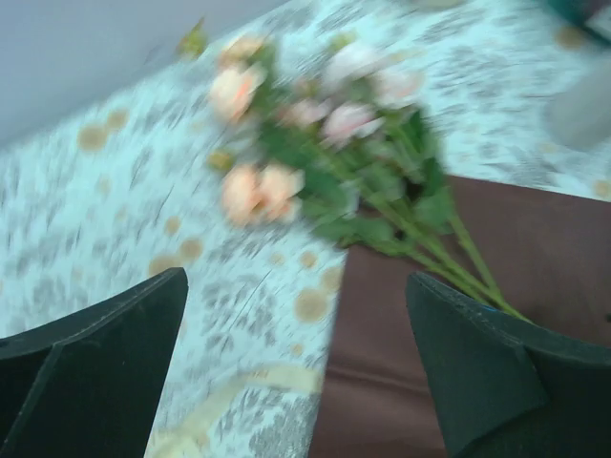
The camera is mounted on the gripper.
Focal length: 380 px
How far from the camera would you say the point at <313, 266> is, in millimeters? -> 452
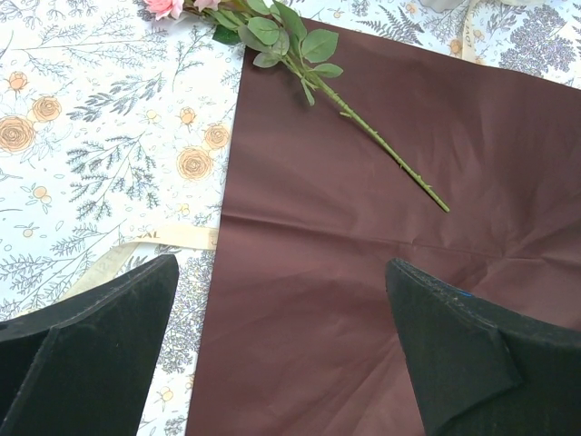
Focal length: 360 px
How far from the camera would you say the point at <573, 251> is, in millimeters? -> 472
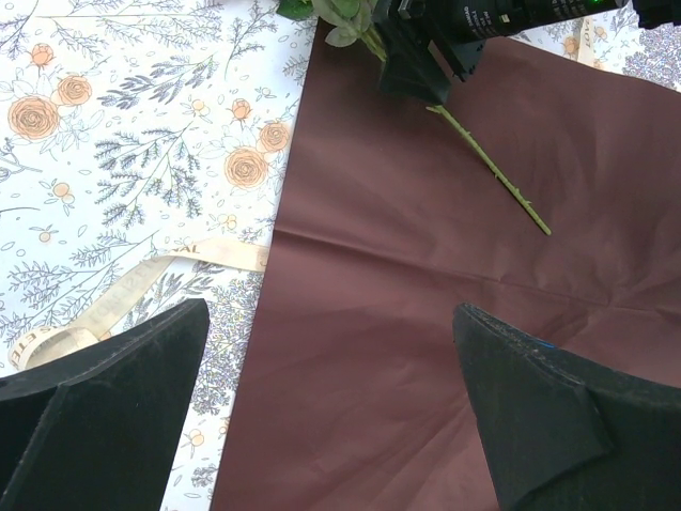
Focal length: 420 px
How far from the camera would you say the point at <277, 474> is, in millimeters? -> 370
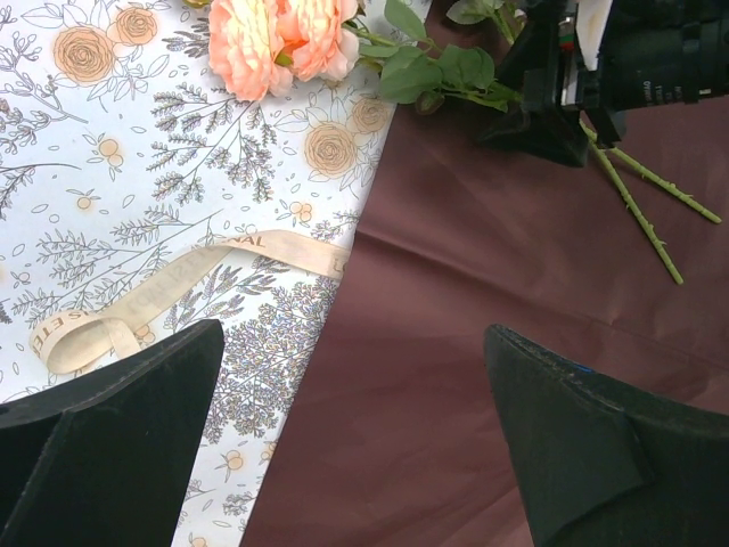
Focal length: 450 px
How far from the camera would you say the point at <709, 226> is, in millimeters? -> 391
